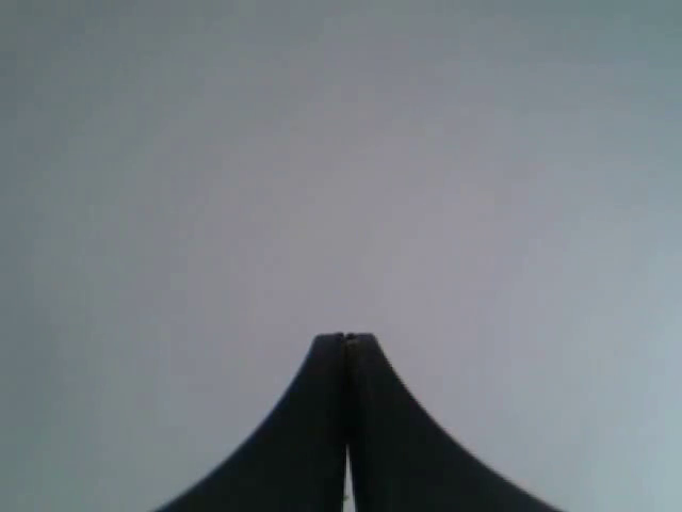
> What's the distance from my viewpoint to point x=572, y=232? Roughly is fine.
35cm
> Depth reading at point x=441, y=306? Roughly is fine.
35cm
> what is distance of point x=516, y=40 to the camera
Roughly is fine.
36cm
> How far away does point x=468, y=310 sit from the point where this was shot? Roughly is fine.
35cm
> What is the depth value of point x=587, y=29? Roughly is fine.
36cm
